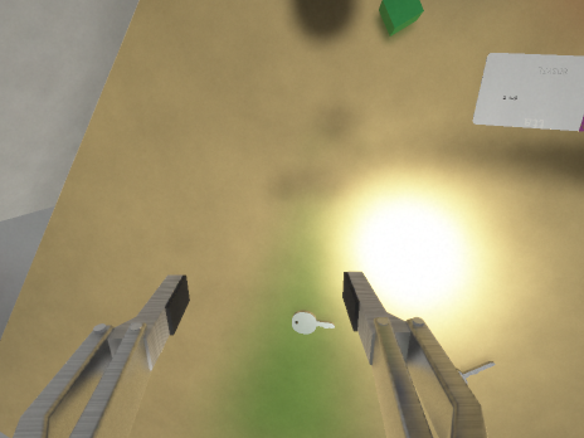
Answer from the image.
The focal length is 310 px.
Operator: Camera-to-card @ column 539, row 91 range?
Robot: 9.8 inches
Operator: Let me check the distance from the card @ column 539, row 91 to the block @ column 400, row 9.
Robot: 5.1 inches
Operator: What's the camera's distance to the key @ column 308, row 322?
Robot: 13.1 inches
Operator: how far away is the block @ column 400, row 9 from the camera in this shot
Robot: 9.0 inches
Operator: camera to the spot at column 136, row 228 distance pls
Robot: 13.2 inches
